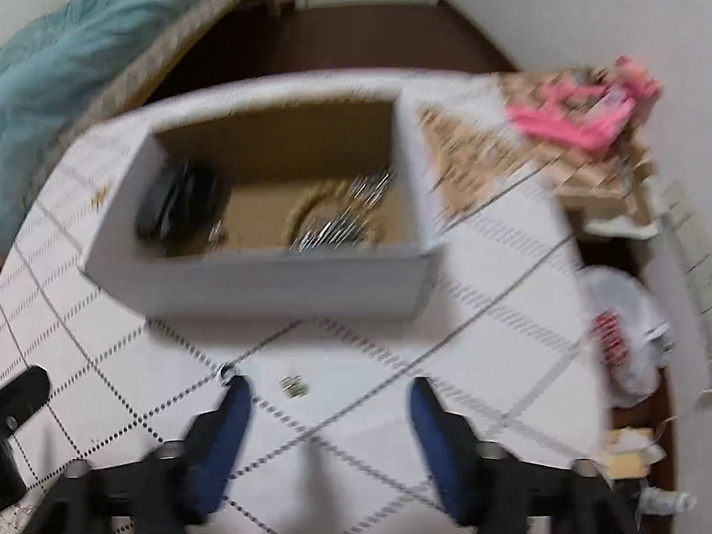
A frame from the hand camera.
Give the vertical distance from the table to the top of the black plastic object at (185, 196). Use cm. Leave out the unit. 5.1
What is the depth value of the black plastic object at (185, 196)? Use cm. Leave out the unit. 20.6
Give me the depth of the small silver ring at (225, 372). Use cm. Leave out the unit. 18.9
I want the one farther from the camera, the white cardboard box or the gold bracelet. gold bracelet
